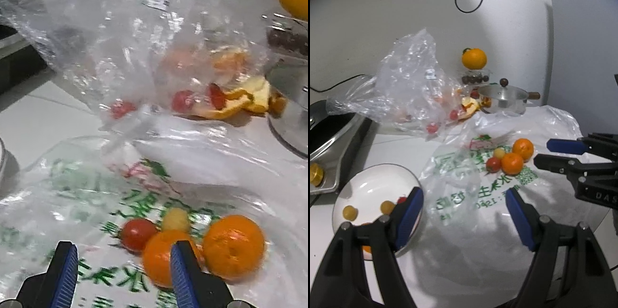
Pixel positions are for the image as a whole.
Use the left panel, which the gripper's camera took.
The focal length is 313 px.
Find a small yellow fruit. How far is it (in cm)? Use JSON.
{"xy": [174, 218], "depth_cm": 22.7}
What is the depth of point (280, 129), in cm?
32.5
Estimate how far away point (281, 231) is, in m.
0.211
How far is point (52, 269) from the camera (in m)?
0.099
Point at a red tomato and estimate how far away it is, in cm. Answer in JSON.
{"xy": [137, 234], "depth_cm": 21.7}
